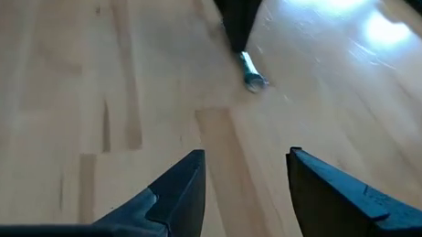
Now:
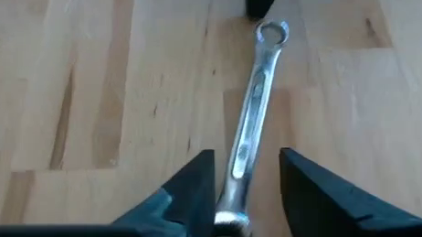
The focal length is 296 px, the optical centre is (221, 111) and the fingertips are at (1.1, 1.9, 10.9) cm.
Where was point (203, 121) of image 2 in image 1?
[187, 126]
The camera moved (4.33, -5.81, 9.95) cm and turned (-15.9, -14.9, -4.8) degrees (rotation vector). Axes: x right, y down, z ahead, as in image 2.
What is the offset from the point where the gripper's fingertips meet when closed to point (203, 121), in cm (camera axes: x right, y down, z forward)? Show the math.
Same point in image 1: (187, 126)
Lens distortion: small
Without the rotation = (187, 126) rotated by (15.9, 14.9, 4.8) degrees = (267, 42)
Shift in y = 42 − 121 = -79 px
Pixels from centre = 42 − 111 = -69 px
Depth = (focal length × move down − pixels from centre × move ahead) / shift = (296 × (-5.81) − (-69) × 9.95) / (-79) = (-1719.76 − (-686.55)) / (-79) = -1033.21 / (-79) = 13.1 cm
Right of the camera = (x − centre x) × depth / focal length = (203 − 221) × 13.1 / 296 = -0.8 cm
Down from the camera = (y − centre y) × depth / focal length = (121 − 111) × 13.1 / 296 = 0.4 cm
From the fingertips = (right, down, depth) − fingertips = (-0.8, 0.4, 13.1) − (1.1, 1.9, 10.9) = (-1.9, -1.5, 2.2) cm
Between the fingers? no
